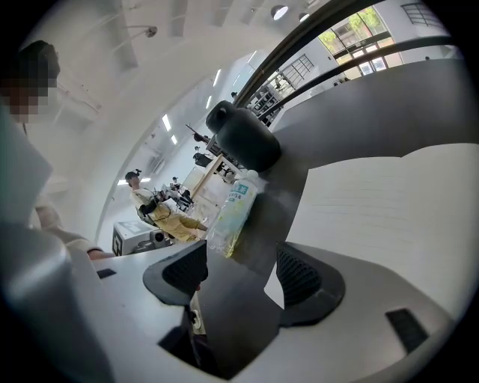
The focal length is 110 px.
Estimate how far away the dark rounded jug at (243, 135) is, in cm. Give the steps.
Physical size ≈ 12.7 cm
Edges: (227, 153), (259, 120)
Size in pixels = sqrt((259 - 227)^2 + (153 - 120)^2) = 46 px
Depth = focal length * physical size / size in pixels = 110 * 12.7 / 46 = 30.4 cm
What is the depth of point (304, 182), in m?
0.20
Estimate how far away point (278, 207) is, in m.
0.22
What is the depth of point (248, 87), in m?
0.57
